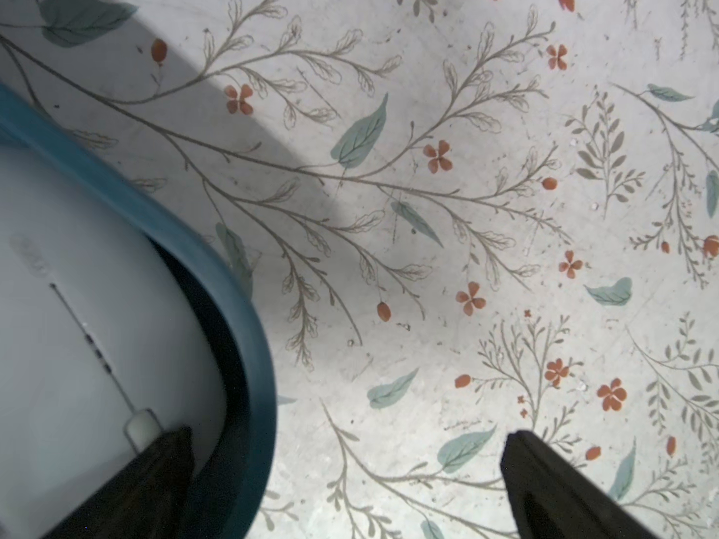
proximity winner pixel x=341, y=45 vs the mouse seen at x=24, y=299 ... the mouse seen at x=24, y=299
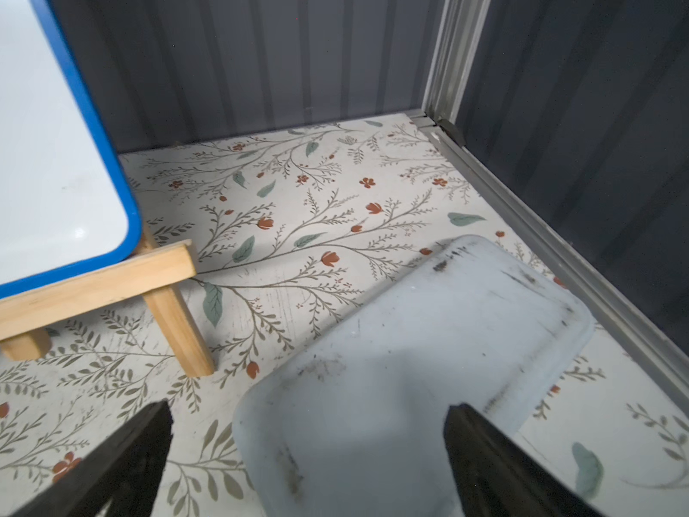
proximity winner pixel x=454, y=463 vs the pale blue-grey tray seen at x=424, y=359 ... pixel x=454, y=463
